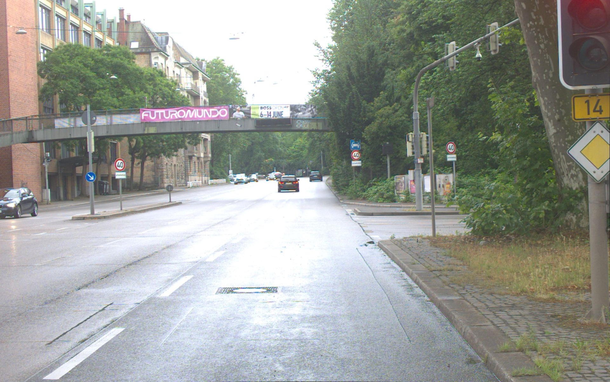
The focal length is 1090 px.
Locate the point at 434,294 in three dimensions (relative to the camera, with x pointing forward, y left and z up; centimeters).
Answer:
(1357, -164, -133)

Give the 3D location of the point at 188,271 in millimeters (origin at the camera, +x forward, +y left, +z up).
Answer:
(18315, 1932, -1407)

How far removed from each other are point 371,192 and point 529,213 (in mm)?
38188

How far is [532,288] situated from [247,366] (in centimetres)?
515

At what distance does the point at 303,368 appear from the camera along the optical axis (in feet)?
28.6

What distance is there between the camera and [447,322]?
1105cm

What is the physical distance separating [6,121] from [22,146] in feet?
33.0

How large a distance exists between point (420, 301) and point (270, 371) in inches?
190

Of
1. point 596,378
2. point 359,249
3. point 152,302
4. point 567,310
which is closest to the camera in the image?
point 596,378

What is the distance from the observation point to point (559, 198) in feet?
75.9

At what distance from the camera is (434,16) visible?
57854mm

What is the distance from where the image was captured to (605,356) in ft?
27.3

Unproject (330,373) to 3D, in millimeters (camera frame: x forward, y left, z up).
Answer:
(8477, -217, -1440)

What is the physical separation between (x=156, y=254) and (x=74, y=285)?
617 centimetres

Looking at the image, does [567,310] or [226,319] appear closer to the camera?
[567,310]

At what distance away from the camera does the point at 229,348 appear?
9777 millimetres

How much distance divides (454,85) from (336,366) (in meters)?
49.5

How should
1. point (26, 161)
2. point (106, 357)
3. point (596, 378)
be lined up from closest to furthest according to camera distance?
1. point (596, 378)
2. point (106, 357)
3. point (26, 161)

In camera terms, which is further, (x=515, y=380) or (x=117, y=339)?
(x=117, y=339)

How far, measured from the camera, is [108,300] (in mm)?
13771

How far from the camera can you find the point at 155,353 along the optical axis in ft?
31.4

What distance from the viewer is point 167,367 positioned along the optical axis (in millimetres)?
8621

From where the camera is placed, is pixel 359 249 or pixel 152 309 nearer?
pixel 152 309
